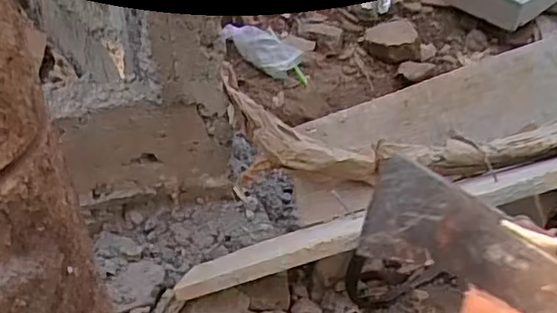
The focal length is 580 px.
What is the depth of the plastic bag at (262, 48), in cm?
141.1
